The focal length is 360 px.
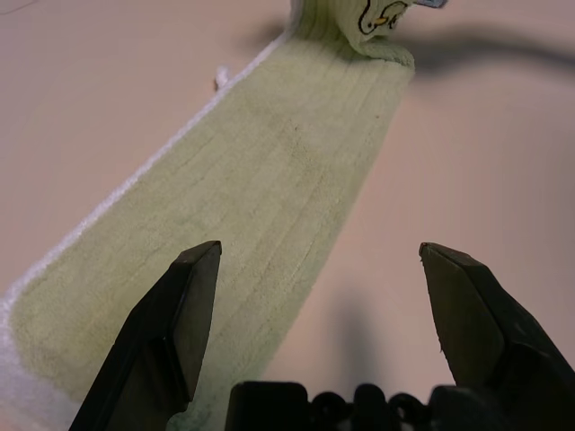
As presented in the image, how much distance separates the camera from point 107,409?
6.1 centimetres

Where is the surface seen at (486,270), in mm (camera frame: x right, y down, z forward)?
(53, 14, 95)

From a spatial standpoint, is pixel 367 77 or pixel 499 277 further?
pixel 367 77

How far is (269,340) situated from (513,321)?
4.06 inches

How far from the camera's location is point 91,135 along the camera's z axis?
22.6 centimetres

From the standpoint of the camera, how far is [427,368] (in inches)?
6.06

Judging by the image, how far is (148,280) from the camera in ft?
0.551

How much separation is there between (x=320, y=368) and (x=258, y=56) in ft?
0.821

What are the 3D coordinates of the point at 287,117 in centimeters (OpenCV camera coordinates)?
(-0.2, -7.1, 24.8)

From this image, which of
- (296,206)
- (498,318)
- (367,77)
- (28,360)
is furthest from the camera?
(367,77)

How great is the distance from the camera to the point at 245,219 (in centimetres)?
19.4

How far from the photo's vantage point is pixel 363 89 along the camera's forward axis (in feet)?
0.911

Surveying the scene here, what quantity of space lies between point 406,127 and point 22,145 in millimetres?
254

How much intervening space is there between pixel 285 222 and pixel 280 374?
79 mm

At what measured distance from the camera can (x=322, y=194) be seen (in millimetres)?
209

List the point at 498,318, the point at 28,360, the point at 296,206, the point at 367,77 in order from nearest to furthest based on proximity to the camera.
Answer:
1. the point at 498,318
2. the point at 28,360
3. the point at 296,206
4. the point at 367,77

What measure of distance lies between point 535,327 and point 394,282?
0.103 m

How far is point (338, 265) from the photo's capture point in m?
0.183

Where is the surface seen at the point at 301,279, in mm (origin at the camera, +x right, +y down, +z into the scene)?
(6, 31, 176)

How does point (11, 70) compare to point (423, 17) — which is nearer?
point (11, 70)

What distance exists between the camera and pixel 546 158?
247 millimetres

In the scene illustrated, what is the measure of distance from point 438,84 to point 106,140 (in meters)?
0.259
